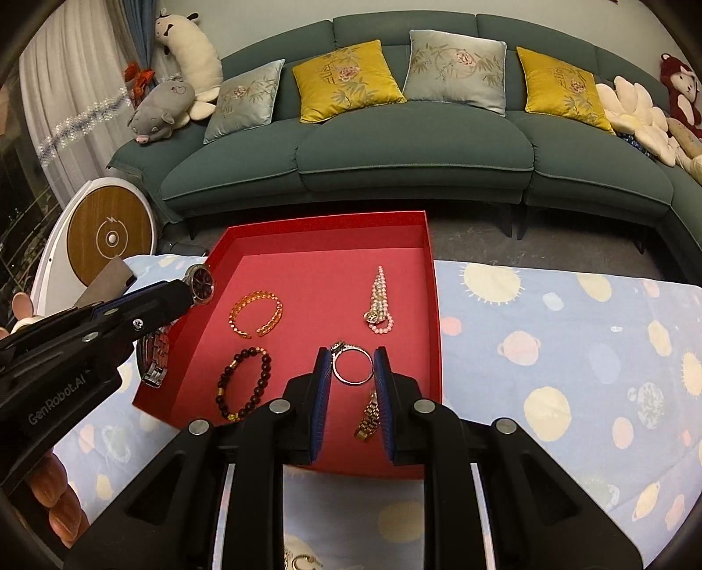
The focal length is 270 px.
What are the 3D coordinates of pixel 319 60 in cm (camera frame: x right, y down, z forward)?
(-13.9, -97.0, 86.6)

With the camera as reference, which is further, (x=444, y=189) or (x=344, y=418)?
(x=444, y=189)

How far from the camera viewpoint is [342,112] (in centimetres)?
88.0

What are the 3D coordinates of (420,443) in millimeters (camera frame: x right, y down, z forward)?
(19, 44, 64)

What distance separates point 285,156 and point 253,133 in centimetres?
32.8

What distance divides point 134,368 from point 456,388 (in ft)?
1.16

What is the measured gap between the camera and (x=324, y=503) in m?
0.14

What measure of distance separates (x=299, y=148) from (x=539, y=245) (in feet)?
2.84

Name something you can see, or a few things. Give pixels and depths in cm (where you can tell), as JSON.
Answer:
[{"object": "pink pearl bracelet", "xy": [380, 303]}, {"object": "dark bead bracelet", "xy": [244, 384]}, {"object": "gold watch", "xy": [367, 419], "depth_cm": 17.5}, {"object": "silver watch", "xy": [200, 281], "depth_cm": 13.5}, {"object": "red tray", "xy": [432, 307]}, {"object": "silver ring", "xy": [351, 364]}]

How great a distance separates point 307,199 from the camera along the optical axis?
34.58 inches

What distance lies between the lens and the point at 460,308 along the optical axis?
0.763 ft

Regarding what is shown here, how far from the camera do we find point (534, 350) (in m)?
0.19

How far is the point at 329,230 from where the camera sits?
29.7cm

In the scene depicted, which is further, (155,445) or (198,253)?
(198,253)

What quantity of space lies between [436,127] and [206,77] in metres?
1.42

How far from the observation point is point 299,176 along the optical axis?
2.555 ft

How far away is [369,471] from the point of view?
153mm

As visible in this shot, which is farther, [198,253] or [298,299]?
[198,253]
